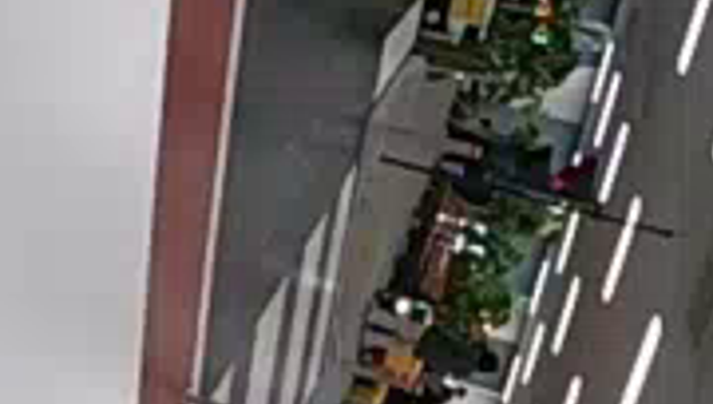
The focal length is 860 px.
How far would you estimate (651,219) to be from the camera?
820.9cm

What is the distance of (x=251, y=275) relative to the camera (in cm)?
442.1

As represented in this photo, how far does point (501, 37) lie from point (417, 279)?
310.0cm

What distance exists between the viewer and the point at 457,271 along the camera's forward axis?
10947 millimetres

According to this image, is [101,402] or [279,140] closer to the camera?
[101,402]

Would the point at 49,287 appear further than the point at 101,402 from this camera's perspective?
No

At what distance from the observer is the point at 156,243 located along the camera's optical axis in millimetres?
3049

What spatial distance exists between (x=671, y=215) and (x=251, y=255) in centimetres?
462.2

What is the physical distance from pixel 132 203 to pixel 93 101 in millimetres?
108

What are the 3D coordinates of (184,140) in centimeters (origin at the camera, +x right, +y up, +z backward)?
(-61.7, 22.1, -303.5)

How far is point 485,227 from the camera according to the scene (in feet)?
37.383

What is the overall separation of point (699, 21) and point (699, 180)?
2123 mm

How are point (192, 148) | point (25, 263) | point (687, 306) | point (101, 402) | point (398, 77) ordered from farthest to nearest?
point (398, 77), point (687, 306), point (192, 148), point (101, 402), point (25, 263)

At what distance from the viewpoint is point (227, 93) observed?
3.325m

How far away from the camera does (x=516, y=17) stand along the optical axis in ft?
32.110

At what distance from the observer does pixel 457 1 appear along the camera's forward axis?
8.828m

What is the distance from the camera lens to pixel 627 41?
464.79 inches

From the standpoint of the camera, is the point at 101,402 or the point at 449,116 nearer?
the point at 101,402

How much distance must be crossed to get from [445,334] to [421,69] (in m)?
3.394

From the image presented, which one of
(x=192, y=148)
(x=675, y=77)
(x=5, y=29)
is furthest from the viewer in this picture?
(x=675, y=77)

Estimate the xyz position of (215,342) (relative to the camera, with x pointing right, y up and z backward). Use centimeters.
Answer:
(-67.0, -65.9, -409.9)

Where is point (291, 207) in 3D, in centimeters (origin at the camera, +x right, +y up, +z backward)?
(-37.8, -2.7, -489.7)

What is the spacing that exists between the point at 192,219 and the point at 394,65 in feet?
14.111
